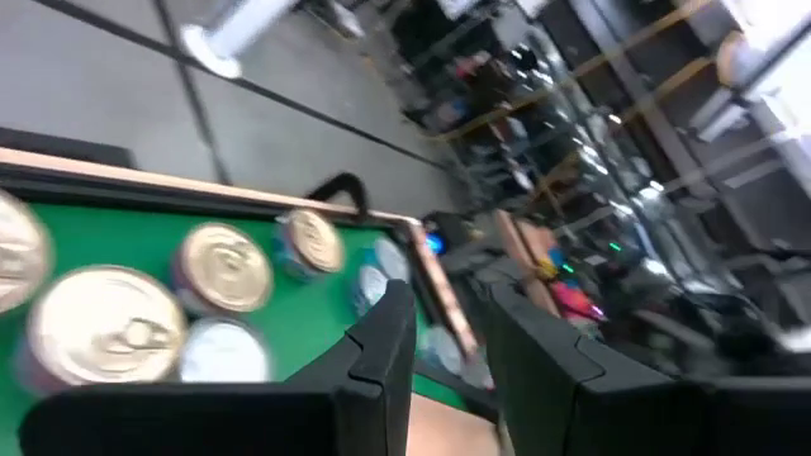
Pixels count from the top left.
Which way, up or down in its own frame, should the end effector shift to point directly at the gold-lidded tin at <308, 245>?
Down.

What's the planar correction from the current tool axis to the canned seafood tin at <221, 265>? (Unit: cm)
Left: 17.9 cm; down: 9.7 cm.

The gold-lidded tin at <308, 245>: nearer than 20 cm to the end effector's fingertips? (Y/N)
N.

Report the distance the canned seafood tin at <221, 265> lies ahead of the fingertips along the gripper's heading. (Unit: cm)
23.5 cm.

